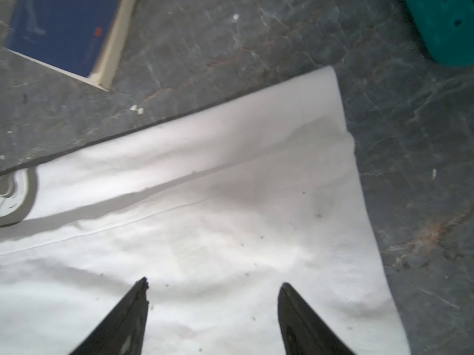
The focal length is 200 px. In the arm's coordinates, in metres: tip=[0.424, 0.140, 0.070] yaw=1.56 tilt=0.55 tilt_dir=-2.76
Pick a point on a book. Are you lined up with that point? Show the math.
Book: at (70, 35)
Going straight down, the gripper lands at: (230, 248)
Offset right in the image ≈ -0.139 m
Offset up in the image ≈ 0.173 m
Image right, in the arm's axes = (cos(yaw), sin(yaw)) = (cos(1.56), sin(1.56)) = (0.011, 1.000)
Image up, in the arm's axes = (-sin(yaw), cos(yaw)) = (-1.000, 0.011)
Move = offset right × image right + offset up × image up = -0.139 × (0.011, 1.000) + 0.173 × (-1.000, 0.011) = (-0.175, -0.137) m
New position = tip + move = (0.424, 0.140) + (-0.175, -0.137) = (0.249, 0.003) m
Length of the move = √((-0.175)² + (-0.137)²) = 0.222 m
Lined up (within 0.02 m)? 0.222 ≥ 0.02, so no
